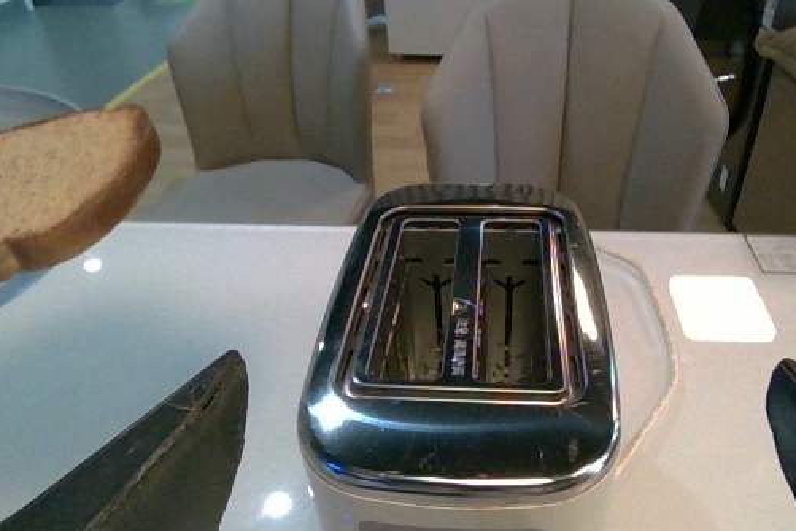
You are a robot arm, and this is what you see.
Would the left-right distance between the toaster @ [463, 356] and the bread @ [34, 188] start shrinking if the toaster @ [463, 356] rolled toward the left of the picture?
yes
For a person standing opposite the camera and facing it, which side of the toaster @ [463, 356] is the bread @ [34, 188] on from their point of view, right or left?
right
